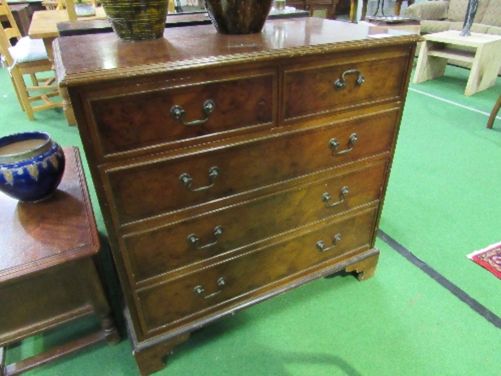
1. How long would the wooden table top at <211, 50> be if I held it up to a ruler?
around 0.92 meters
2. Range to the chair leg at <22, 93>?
around 2.81 meters
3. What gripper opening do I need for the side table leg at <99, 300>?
around 0.05 meters
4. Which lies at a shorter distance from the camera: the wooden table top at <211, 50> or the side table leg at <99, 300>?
the wooden table top
